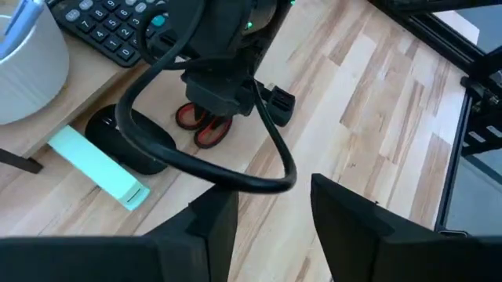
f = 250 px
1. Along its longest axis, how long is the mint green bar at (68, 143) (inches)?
around 5 inches
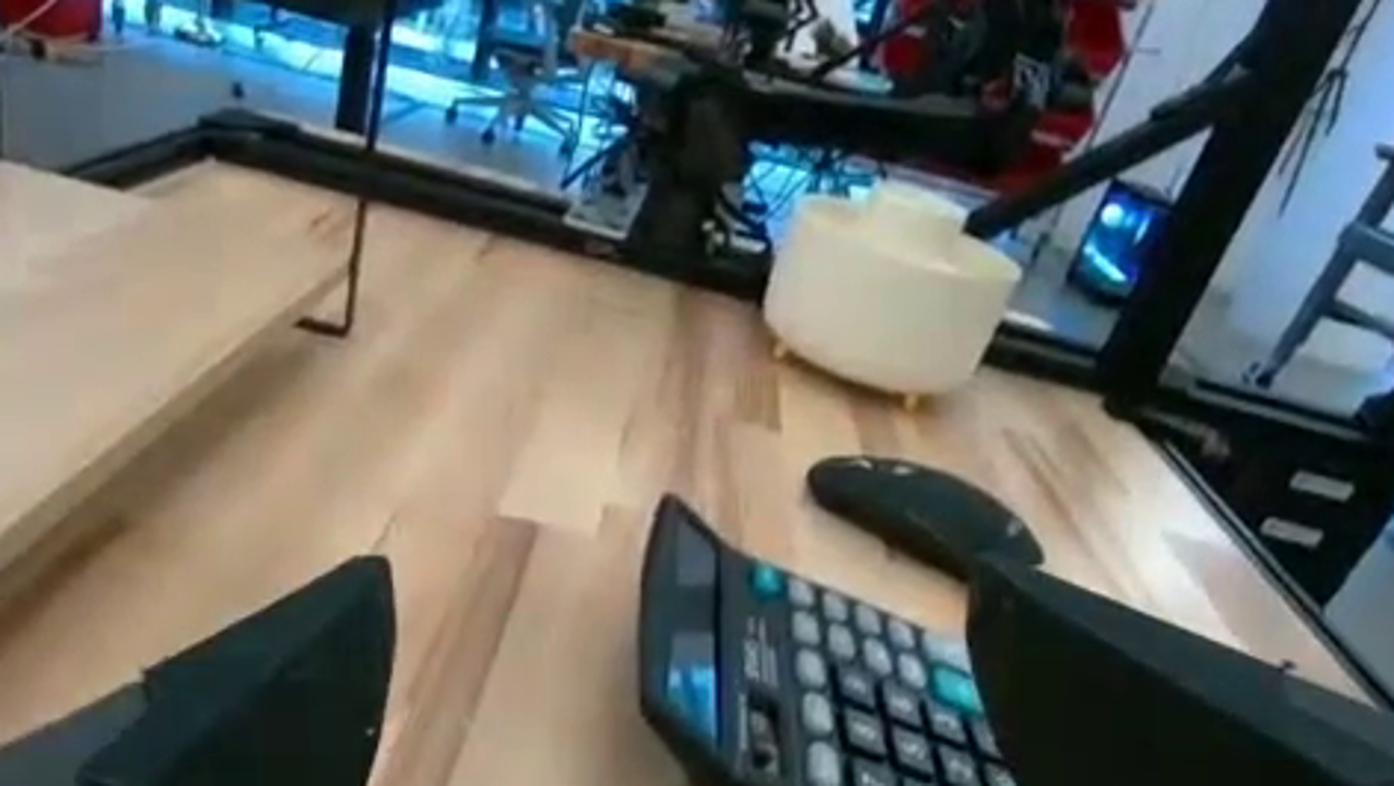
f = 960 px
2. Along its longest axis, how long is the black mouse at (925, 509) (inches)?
around 5 inches
